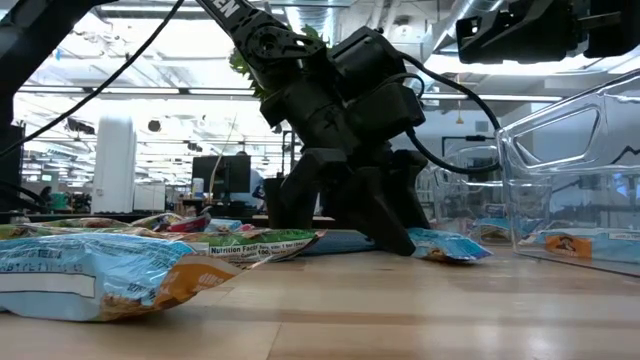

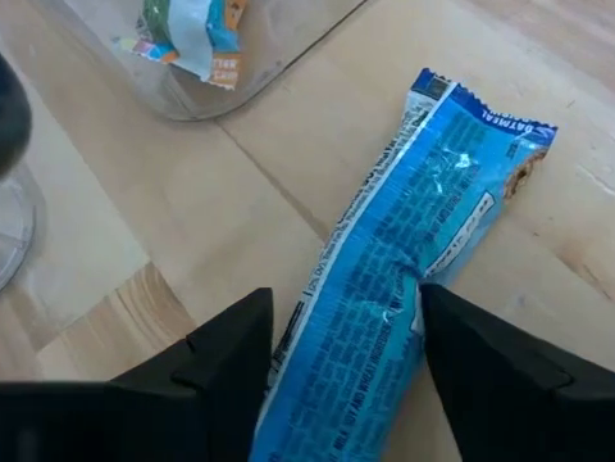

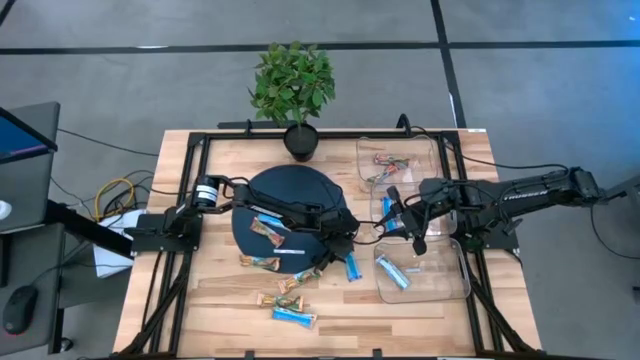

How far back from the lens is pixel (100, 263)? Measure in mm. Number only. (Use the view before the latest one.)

126

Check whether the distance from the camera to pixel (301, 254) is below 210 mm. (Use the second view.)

Yes.

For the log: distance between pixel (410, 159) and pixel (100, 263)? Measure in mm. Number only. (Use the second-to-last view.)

96

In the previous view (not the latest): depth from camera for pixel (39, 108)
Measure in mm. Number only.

151

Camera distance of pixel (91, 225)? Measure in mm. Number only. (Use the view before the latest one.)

131

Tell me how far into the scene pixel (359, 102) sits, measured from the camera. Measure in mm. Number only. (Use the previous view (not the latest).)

131

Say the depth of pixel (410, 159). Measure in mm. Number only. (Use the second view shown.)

97

